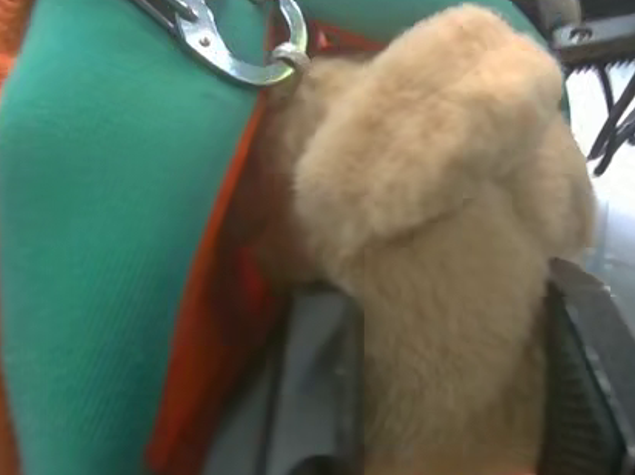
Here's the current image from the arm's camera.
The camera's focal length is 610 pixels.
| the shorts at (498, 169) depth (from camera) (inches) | not found |
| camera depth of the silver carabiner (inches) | 3.3 |
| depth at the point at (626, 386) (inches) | 2.6 |
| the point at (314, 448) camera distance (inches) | 2.5 |
